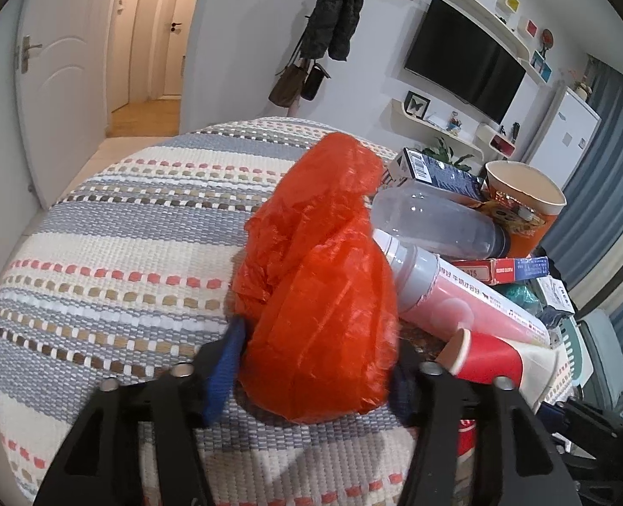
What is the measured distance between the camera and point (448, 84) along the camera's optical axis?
1388 millimetres

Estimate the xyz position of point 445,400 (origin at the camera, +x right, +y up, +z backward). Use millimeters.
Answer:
(40, -44, -61)

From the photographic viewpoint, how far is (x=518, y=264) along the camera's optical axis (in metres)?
0.163

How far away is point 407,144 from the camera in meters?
1.820

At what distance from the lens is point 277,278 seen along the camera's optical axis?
10.6 cm

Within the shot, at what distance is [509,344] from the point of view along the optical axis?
0.121 metres

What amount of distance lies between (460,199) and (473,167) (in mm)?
2383

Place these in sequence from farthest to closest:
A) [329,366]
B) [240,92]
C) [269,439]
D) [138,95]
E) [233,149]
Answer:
[138,95], [240,92], [233,149], [269,439], [329,366]

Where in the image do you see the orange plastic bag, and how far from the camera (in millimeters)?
(321, 295), 91 millimeters

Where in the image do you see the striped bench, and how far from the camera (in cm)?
[116, 245], 14.3 cm

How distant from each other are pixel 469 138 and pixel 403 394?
241.8cm

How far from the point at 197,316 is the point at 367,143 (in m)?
0.351

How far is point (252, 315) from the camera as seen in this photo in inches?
4.41

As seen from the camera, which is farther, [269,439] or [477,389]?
[269,439]

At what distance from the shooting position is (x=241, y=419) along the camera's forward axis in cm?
10.4

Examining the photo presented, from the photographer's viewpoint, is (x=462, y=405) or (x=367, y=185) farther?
(x=367, y=185)

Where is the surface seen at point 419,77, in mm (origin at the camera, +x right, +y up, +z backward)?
(762, 1224, -1410)

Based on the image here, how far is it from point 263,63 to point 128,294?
1660 mm

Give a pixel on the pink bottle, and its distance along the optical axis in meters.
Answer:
(457, 300), 0.136 meters

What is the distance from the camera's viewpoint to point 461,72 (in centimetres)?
131.0
